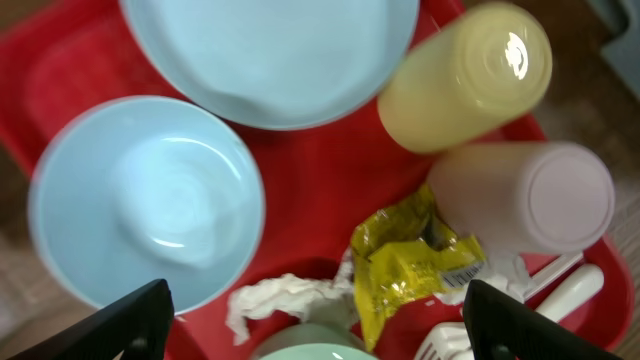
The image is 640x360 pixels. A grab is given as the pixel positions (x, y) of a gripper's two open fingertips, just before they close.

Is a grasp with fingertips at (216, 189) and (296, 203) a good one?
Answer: Yes

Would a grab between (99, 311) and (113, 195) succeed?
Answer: No

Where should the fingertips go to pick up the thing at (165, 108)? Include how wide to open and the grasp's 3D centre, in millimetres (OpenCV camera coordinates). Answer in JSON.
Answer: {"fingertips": [[154, 86], [162, 148]], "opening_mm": 39, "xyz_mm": [-102, -40, 205]}

